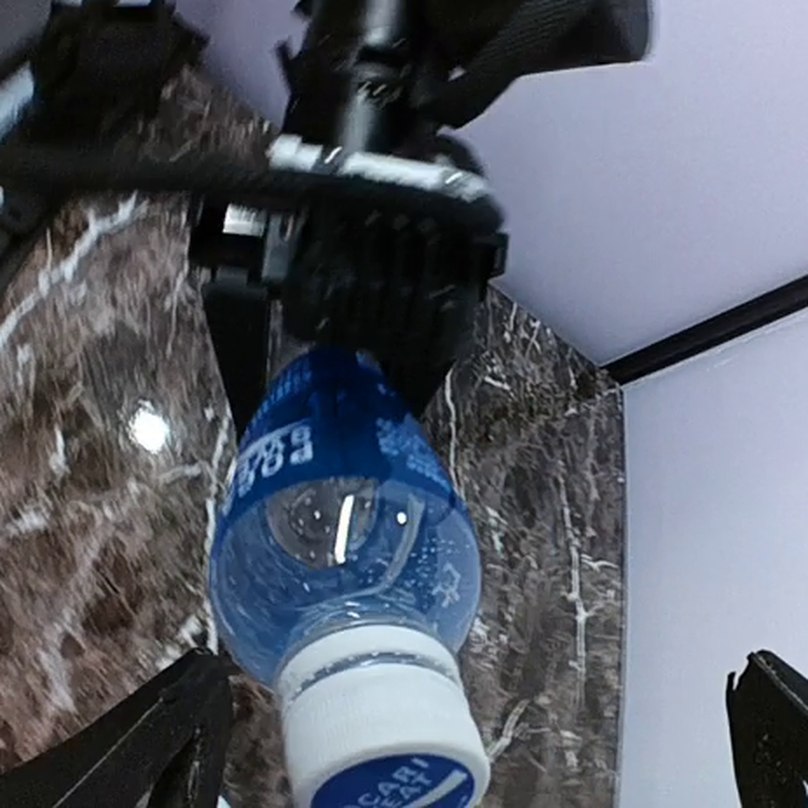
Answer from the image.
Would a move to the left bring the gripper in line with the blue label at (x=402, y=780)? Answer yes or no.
yes

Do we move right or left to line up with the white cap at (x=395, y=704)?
left

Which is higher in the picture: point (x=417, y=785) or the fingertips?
the fingertips

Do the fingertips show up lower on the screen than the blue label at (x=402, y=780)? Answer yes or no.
no

